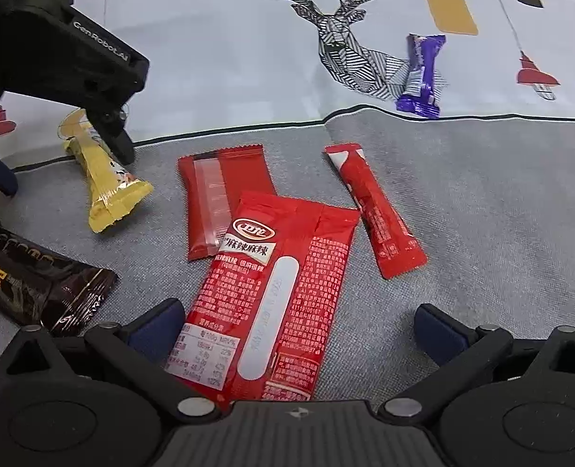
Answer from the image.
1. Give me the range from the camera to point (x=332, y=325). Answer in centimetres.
Close to 14.4 cm.
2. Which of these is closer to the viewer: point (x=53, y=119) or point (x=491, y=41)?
Point (x=53, y=119) is closer to the camera.
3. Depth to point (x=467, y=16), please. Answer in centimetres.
That's 30.9 cm.
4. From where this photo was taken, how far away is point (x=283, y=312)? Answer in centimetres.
Its depth is about 14.6 cm.
